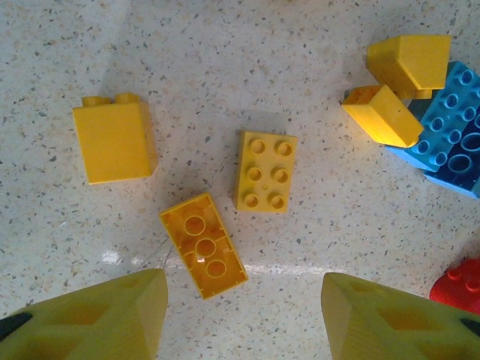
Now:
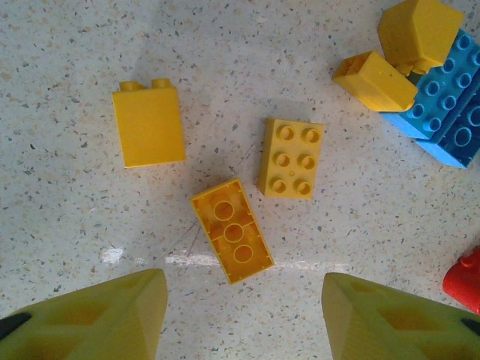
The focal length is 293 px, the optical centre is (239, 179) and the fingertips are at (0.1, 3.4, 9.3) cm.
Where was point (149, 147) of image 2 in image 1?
[112, 163]
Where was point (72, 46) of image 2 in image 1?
[37, 59]
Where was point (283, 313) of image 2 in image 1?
[262, 326]
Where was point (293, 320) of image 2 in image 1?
[274, 333]
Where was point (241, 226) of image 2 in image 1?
[213, 241]
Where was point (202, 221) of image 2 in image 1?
[171, 236]
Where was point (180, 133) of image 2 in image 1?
[146, 147]
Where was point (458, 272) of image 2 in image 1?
[445, 284]
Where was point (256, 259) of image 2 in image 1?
[229, 274]
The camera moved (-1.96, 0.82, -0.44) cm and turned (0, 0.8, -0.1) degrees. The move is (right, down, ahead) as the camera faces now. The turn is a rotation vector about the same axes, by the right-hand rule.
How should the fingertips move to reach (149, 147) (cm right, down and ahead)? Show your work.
Match in image 1: (112, 163)
Lens distortion: small
With the camera's turn undone = (112, 163) rotated by (0, -0.8, 0.1) degrees = (107, 163)
Disparity in x = 107 − 149 = -42 px
Pixels from centre = 107 − 239 = -132 px
Depth = (focal length × move right − pixels from centre × move ahead) ÷ disparity = (293 × (-1.96) − (-132) × (-0.44)) ÷ (-42) = (-574.28 − 58.08) ÷ (-42) = -632.36 ÷ (-42) = 15.1 cm
Right of the camera = (x − centre x) × depth ÷ focal length = (149 − 239) × 15.1 ÷ 293 = -4.6 cm
Down from the camera = (y − centre y) × depth ÷ focal length = (147 − 179) × 15.1 ÷ 293 = -1.6 cm
From the fingertips = (right, down, depth) − fingertips = (-4.6, -1.6, 15.1) − (0.1, 3.4, 9.3) = (-4.7, -5.0, 5.8) cm
Would closing now pinch that exact spot? no
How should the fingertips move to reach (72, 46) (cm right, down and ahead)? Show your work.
Match in image 1: (37, 59)
Lens distortion: small
With the camera's turn undone = (37, 59) rotated by (0, -0.8, 0.1) degrees = (31, 57)
Disparity in x = 31 − 72 = -41 px
Pixels from centre = 31 − 239 = -208 px
Depth = (focal length × move right − pixels from centre × move ahead) ÷ disparity = (293 × (-1.96) − (-208) × (-0.44)) ÷ (-41) = (-574.28 − 91.52) ÷ (-41) = -665.8 ÷ (-41) = 16.2 cm
Right of the camera ≈ -9.4 cm
Down from the camera ≈ -7.5 cm
From the fingertips = (right, down, depth) − fingertips = (-9.4, -7.5, 16.2) − (0.1, 3.4, 9.3) = (-9.5, -10.9, 6.9) cm
Would closing now pinch that exact spot? no
